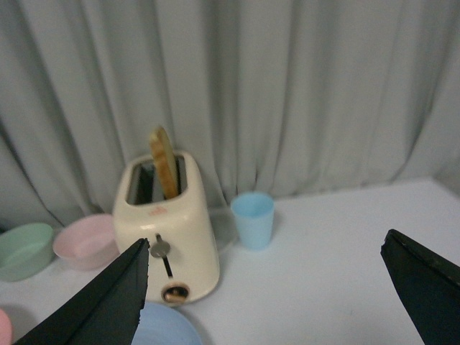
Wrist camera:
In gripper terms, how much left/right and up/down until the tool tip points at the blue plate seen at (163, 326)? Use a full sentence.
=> To line the gripper up with the blue plate, it should move 10cm to the left and 30cm down.
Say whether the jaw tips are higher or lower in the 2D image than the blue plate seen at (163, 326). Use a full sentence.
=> In the 2D image, the jaw tips appear higher than the blue plate seen at (163, 326).
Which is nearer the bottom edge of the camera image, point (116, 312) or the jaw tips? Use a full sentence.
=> Point (116, 312) is closer to the bottom edge than the jaw tips.
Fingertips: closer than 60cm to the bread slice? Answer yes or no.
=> Yes.
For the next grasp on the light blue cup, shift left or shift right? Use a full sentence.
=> In this image, the light blue cup sits on the gripper's right.
